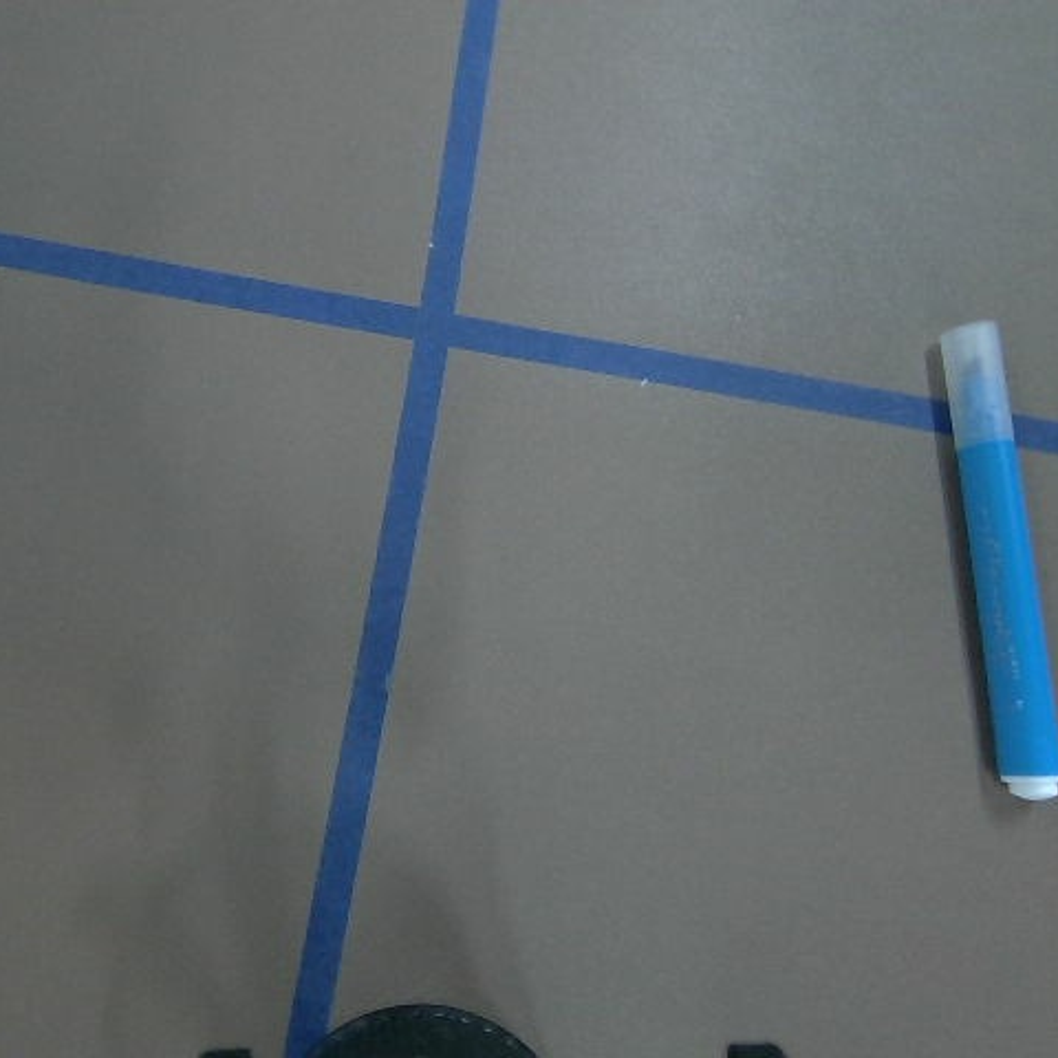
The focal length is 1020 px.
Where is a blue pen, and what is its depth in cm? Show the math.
Pixel: (997, 527)
Edges: (971, 325), (1035, 799)
Apparent span = sqrt((1035 - 971)^2 + (799 - 325)^2) = 478 px
Real span: about 13.2 cm
Depth = focal length * real span / apparent span = 1020 * 13.2 / 478 = 28.2 cm
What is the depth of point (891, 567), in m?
0.292
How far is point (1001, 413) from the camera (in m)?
0.288
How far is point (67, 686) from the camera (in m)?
0.273
